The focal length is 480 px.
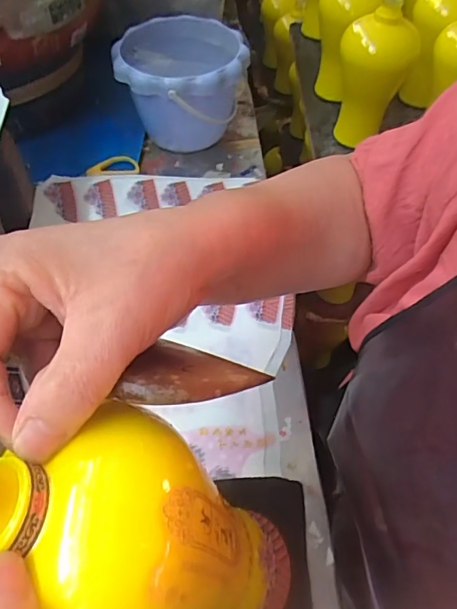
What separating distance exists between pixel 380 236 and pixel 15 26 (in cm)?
42.2

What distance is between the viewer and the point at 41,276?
0.590 ft

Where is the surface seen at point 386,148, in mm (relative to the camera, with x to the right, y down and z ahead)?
(105, -103, 319)

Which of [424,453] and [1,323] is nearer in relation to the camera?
[1,323]

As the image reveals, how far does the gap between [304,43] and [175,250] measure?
0.965m

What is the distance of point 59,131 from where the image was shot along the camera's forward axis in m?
0.632

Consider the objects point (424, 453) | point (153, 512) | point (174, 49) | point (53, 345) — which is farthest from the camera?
point (174, 49)

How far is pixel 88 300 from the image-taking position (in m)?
0.177

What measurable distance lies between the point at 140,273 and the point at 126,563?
4.00 inches

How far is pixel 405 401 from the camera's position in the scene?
244mm

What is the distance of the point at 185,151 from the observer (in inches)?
24.96

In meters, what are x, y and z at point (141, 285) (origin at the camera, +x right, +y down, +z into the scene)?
(-0.033, -0.007, 0.180)

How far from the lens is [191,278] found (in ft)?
0.651

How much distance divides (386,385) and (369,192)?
134 millimetres

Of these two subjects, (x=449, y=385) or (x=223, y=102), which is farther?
(x=223, y=102)

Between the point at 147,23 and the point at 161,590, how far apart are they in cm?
64.0

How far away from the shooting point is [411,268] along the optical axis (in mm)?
301

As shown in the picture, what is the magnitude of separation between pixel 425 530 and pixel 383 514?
3.5cm

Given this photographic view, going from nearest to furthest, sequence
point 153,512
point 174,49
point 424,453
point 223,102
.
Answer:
1. point 153,512
2. point 424,453
3. point 223,102
4. point 174,49

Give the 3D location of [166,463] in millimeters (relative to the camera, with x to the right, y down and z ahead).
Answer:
(-23, 60, 183)

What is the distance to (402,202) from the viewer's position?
1.002ft

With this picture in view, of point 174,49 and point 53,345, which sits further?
point 174,49

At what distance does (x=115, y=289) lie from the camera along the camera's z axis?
17.7 centimetres
